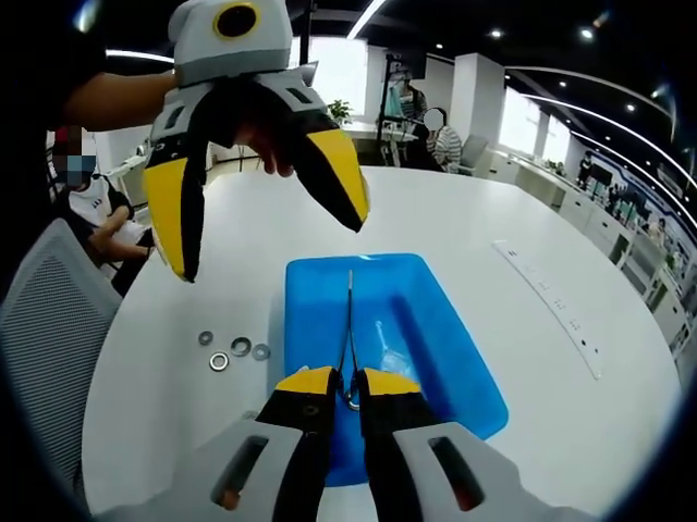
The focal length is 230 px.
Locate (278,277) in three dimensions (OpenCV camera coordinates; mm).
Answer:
(-80, 13, 250)

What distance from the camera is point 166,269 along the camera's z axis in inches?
9.58

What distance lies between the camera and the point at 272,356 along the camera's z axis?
17.4cm

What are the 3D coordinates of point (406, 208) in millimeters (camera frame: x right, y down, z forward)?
(110, -112, 426)

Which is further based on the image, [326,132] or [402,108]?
[402,108]

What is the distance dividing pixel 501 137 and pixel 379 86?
2.650m

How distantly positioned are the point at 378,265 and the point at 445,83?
4.988 m

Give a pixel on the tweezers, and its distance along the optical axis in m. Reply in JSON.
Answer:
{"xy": [350, 313], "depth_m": 0.211}

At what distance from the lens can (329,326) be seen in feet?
0.661

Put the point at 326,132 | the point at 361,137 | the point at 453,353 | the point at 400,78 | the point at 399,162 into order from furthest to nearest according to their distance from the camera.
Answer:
the point at 399,162 > the point at 361,137 > the point at 400,78 > the point at 453,353 > the point at 326,132

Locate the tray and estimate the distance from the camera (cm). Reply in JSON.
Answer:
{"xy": [437, 359], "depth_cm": 16.4}

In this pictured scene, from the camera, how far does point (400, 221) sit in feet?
1.246

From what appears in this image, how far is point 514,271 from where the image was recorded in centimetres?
28.9

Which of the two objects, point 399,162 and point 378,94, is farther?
point 378,94

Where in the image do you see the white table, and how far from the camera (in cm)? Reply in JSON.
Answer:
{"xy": [468, 219], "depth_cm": 41.8}

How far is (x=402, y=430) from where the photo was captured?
58 mm

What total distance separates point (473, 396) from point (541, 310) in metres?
0.207

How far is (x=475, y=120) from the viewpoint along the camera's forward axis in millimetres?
2946

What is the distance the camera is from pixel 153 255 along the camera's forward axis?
0.265 meters

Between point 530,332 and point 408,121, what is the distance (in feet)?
6.032
